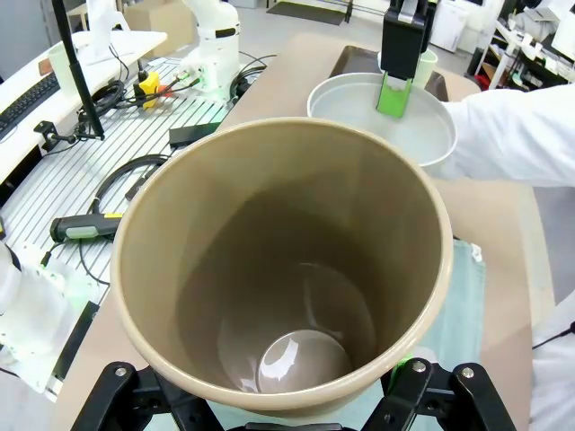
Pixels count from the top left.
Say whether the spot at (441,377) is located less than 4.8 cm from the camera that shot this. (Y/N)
N.

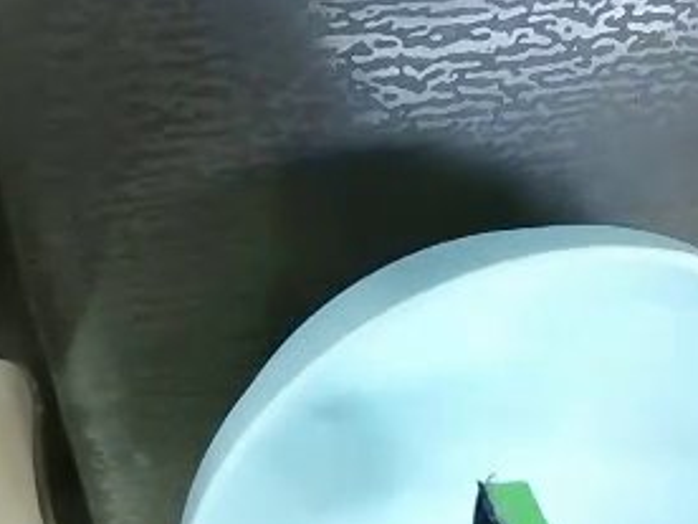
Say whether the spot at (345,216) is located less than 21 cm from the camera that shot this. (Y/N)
Y.

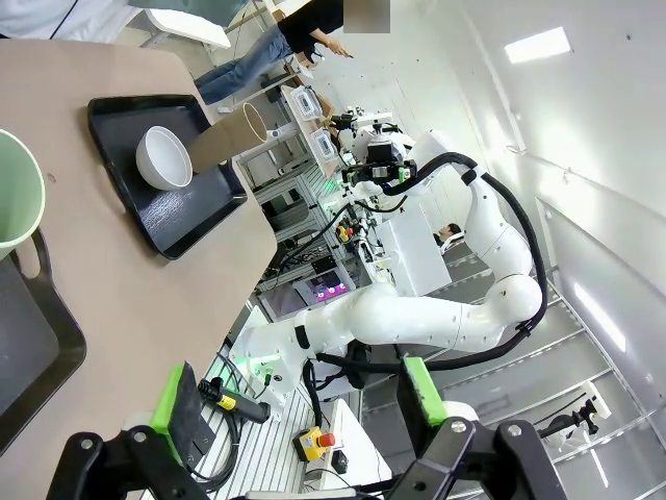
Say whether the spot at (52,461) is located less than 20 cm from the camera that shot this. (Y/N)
N.

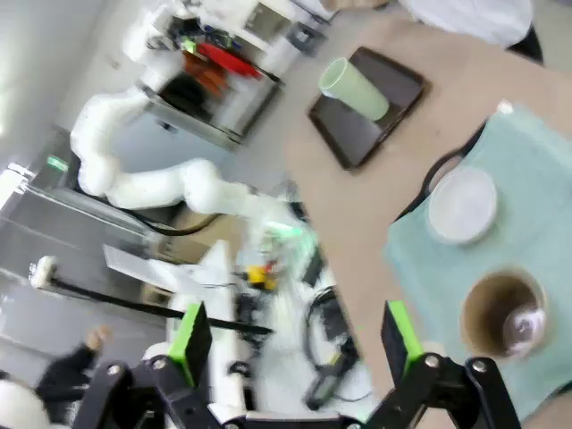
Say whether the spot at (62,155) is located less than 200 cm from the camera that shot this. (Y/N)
N.

